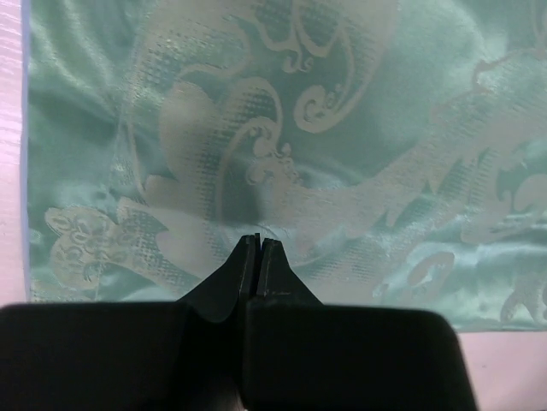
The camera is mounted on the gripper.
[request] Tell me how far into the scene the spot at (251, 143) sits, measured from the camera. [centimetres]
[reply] Around 14.1 centimetres.
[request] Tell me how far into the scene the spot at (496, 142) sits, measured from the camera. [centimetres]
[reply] Around 17.3 centimetres.
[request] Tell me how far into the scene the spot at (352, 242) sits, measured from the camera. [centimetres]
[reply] Around 18.4 centimetres.
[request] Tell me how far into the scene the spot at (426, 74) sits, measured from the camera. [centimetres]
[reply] Around 14.3 centimetres.
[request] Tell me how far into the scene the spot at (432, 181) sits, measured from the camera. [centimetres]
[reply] Around 17.5 centimetres.
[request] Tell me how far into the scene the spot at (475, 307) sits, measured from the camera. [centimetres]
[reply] Around 24.2 centimetres.
